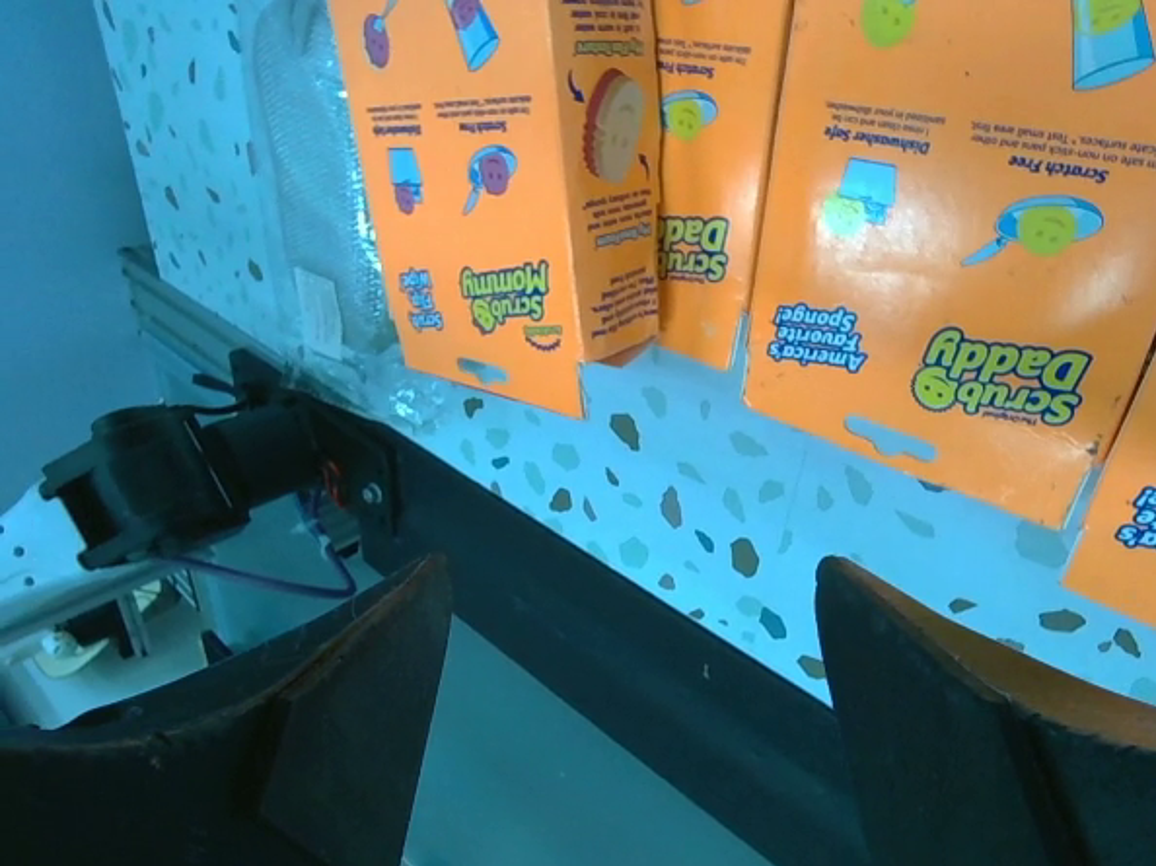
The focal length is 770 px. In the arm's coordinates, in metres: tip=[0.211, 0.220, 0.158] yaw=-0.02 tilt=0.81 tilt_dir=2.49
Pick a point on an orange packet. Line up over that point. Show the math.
Orange packet: pixel (997, 174)
Going straight down, the gripper lands at: (867, 423)
Gap right in the image ≈ 0.025 m
Gap up in the image ≈ 0.070 m
Image right, in the arm's axes = (cos(yaw), sin(yaw)) = (cos(-0.02), sin(-0.02)) = (1.000, -0.020)
Image up, in the arm's axes = (-sin(yaw), cos(yaw)) = (0.020, 1.000)
Move = gap right · image right + gap up · image up = 0.025 · (1.000, -0.020) + 0.070 · (0.020, 1.000) = (0.026, 0.070) m
New position = tip + move = (0.211, 0.220) + (0.026, 0.070) = (0.237, 0.290) m
Distance to move = √(0.026² + 0.070²) = 0.075 m
Lined up to begin with (within 0.02 m)? 0.075 ≥ 0.02, so no
